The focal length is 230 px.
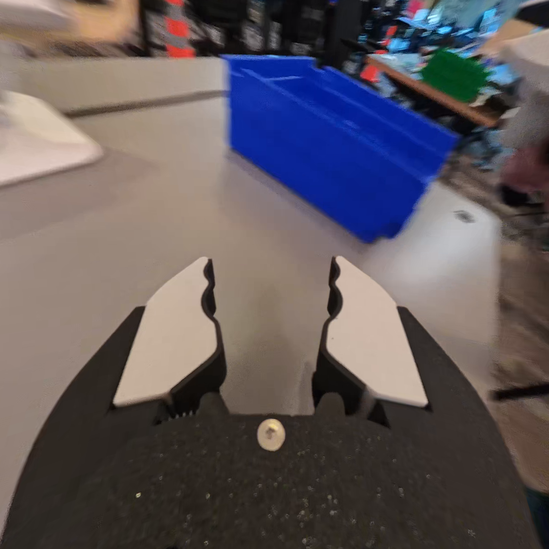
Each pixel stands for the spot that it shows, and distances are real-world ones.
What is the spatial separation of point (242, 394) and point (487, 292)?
356 millimetres

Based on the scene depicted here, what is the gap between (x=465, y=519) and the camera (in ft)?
0.127

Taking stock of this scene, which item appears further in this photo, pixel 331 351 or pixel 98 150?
pixel 98 150

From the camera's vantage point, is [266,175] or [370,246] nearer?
[370,246]

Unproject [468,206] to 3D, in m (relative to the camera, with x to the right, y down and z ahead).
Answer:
(0.392, -0.138, 0.465)

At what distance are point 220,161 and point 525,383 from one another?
1.745 m

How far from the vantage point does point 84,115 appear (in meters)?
0.311

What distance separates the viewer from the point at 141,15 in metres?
1.938

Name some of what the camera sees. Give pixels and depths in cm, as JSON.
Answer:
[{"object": "blue bin", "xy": [326, 154], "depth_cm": 27.1}, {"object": "grey table", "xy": [148, 237], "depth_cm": 22.5}]

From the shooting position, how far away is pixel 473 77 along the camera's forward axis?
3.581 ft

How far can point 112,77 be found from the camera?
38.9 centimetres

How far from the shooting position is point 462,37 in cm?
394.9

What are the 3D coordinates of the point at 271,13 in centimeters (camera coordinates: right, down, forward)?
(-3.6, -310.6, 273.9)

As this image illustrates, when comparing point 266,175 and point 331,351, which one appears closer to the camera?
point 331,351

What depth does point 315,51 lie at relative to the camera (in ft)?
12.219

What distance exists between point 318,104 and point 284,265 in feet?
1.166

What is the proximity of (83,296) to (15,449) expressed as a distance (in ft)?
0.310

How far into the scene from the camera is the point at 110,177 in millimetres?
257
